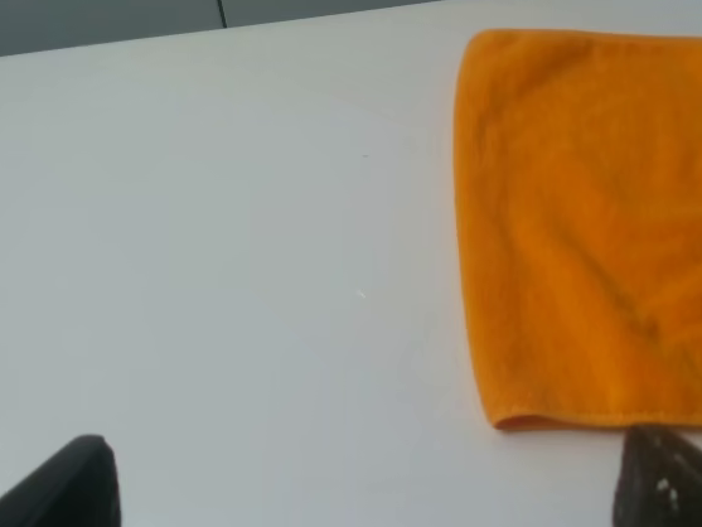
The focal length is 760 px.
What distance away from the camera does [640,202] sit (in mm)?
476

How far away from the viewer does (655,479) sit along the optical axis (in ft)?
0.324

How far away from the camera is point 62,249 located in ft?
1.620

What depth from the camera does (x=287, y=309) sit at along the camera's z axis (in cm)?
45.5

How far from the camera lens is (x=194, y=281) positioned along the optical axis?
471mm

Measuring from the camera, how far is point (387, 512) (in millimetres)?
373

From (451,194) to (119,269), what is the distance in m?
0.221

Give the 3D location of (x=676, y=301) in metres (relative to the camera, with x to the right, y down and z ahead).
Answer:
(0.178, 0.021, 0.428)

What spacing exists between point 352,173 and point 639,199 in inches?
7.24

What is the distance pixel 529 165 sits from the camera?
50.4 cm

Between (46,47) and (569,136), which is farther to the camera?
(46,47)

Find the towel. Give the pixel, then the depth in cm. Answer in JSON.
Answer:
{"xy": [595, 218], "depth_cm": 46.9}

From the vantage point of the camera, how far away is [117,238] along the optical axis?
1.632ft

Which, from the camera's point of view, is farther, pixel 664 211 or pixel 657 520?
pixel 664 211

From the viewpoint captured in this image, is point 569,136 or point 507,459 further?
point 569,136

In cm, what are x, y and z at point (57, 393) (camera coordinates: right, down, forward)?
(-16.3, 7.2, 42.3)

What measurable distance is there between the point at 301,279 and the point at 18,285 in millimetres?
177
